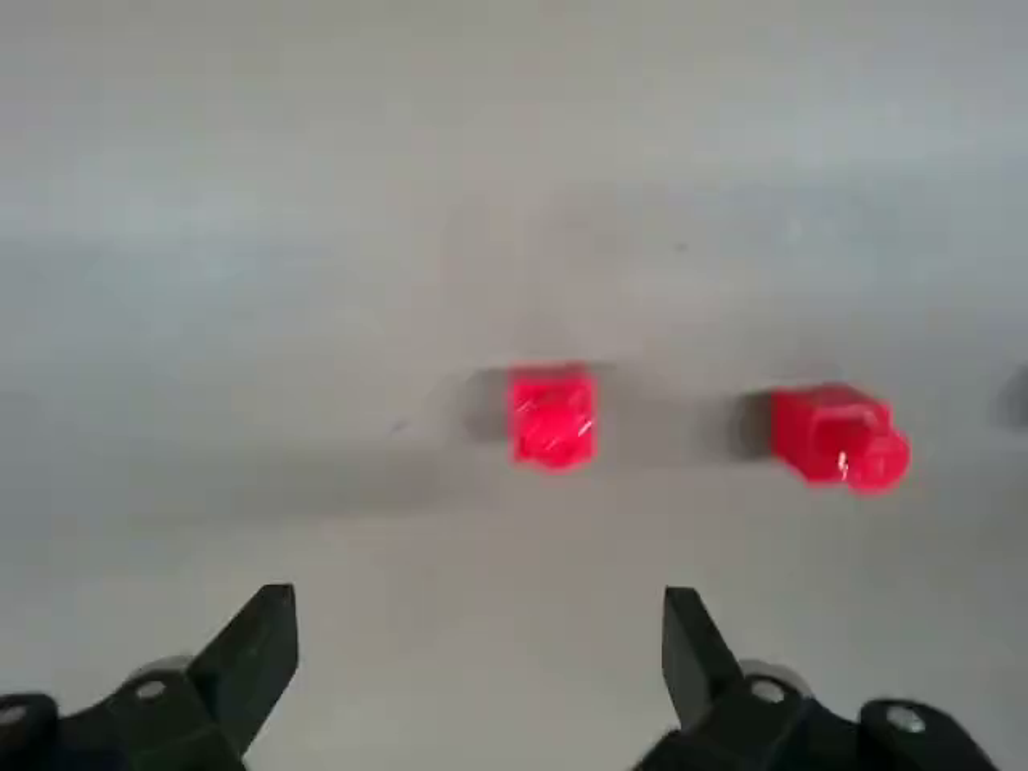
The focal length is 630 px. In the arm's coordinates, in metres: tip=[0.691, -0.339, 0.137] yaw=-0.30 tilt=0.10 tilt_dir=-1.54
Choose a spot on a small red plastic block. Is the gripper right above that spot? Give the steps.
Small red plastic block: at (832, 432)
Spot straight below the gripper: (493, 437)
Gap right in the image ~ 0.136 m
Gap up in the image ~ 0.013 m
Image right, in the arm's axes = (cos(yaw), sin(yaw)) = (cos(-0.30), sin(-0.30)) = (0.955, -0.296)
Image up, in the arm's axes = (-sin(yaw), cos(yaw)) = (0.296, 0.955)
Move = gap right * image right + gap up * image up = 0.136 * (0.955, -0.296) + 0.013 * (0.296, 0.955) = (0.134, -0.028) m
Goal = tip + move = (0.691, -0.339) + (0.134, -0.028) = (0.825, -0.367) m
Length of the move = sqrt(0.134**2 + (-0.028)**2) = 0.137 m
Lined up (within 0.02 m)? 0.137 >= 0.02, so no
